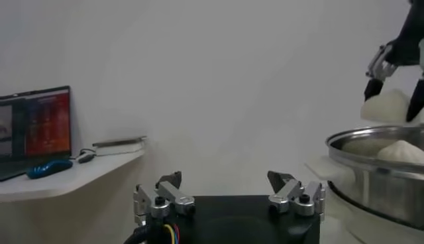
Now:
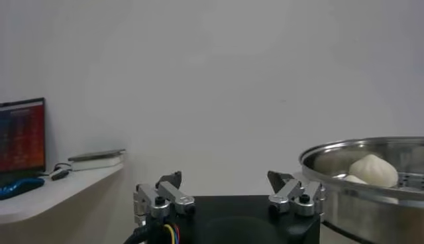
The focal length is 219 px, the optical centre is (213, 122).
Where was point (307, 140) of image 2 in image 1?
[328, 129]
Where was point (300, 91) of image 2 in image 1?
[322, 78]
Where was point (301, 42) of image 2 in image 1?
[324, 27]
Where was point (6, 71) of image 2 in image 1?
[35, 60]
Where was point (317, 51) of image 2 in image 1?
[341, 36]
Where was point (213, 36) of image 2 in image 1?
[233, 22]
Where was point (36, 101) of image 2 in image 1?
[61, 89]
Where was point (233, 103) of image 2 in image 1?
[253, 91]
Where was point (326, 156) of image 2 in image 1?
[353, 142]
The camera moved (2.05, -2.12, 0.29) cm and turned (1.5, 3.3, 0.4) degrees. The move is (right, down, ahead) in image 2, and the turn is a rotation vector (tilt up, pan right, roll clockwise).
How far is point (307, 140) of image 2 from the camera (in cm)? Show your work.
Match in image 1: (328, 129)
Lens distortion: small
Without the rotation = (328, 129) rotated by (-1.5, -3.3, -0.4) degrees = (313, 134)
Disparity in x = 313 − 307 = 6 px, too small to triangulate
Estimated depth ≈ 64.7 cm
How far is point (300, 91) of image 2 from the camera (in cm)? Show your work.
Match in image 1: (322, 78)
Lens distortion: small
Without the rotation = (322, 78) rotated by (-1.5, -3.3, -0.4) degrees = (306, 84)
Disparity in y = 84 − 91 = -7 px, too small to triangulate
Estimated depth ≈ 64.1 cm
